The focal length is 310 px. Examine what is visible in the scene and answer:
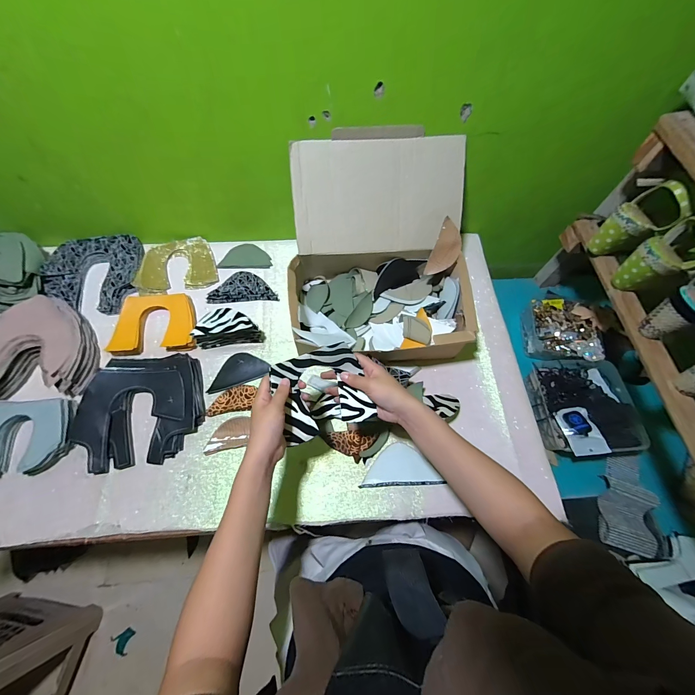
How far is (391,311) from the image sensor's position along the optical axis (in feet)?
2.059

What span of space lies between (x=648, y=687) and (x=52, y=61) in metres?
0.836

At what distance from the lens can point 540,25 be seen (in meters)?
0.429

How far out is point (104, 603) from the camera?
1.004 metres

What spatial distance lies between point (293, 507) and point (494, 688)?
1.213 feet

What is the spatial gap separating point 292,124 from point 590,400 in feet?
2.587

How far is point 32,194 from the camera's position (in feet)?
1.908

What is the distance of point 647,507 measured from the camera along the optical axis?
586 millimetres

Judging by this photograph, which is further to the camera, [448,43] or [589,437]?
[589,437]

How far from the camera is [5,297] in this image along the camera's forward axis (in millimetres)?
599

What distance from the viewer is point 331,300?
0.643m

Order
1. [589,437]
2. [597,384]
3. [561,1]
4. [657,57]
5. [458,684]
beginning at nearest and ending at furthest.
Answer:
[458,684]
[561,1]
[657,57]
[589,437]
[597,384]

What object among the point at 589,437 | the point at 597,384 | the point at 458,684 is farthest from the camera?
the point at 597,384

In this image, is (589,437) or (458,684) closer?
(458,684)

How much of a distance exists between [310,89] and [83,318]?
0.610 meters

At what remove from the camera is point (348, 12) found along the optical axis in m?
0.401

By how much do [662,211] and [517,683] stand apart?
2.265 feet

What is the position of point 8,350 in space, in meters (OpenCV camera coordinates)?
(-0.607, 0.005, 0.548)

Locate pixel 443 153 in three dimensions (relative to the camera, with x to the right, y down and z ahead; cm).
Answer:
(17.1, -34.4, 54.5)

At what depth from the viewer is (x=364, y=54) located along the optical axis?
1.430 ft

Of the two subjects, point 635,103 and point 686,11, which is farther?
point 635,103

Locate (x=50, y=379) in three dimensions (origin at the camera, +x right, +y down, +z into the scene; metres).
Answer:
(-0.513, 0.056, 0.528)

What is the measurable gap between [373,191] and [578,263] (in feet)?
2.012
